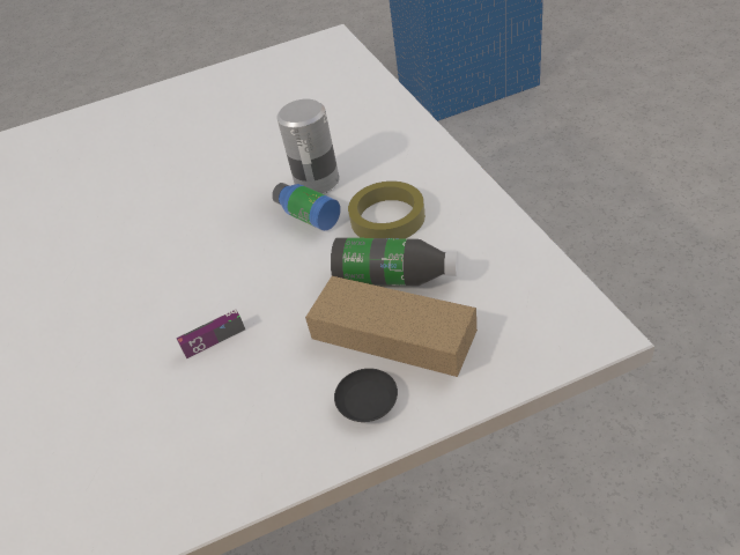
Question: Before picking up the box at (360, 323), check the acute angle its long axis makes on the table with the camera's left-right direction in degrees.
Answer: 24°

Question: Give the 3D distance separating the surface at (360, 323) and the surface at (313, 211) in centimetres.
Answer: 21 cm

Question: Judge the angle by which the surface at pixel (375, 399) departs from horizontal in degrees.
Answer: 0°

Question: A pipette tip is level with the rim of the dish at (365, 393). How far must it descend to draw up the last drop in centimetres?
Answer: 1 cm

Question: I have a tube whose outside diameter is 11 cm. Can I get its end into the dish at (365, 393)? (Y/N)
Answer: N

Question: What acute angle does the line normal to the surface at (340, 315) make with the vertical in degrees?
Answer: 0°

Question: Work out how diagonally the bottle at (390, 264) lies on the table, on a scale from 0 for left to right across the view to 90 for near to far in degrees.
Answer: 10°

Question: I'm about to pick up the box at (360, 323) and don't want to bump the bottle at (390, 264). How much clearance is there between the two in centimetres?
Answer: 1 cm

